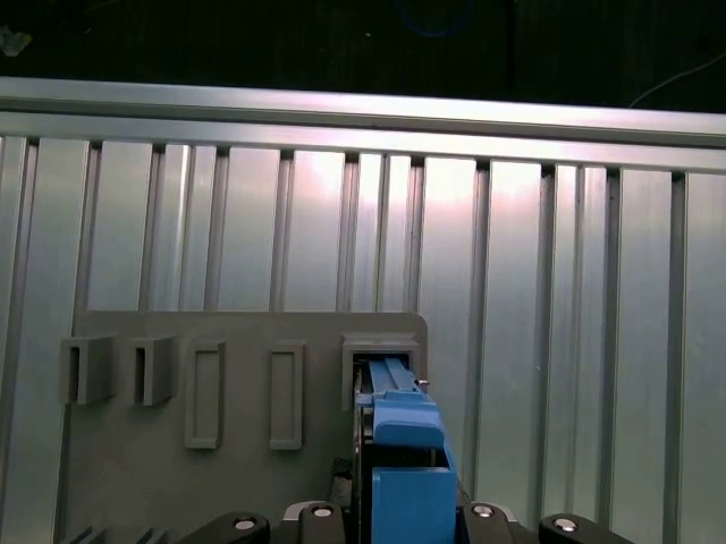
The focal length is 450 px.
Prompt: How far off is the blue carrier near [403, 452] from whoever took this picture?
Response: Approximately 4.3 inches

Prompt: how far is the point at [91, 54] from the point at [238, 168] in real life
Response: Approximately 45.1 inches

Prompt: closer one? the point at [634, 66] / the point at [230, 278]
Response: The point at [230, 278]

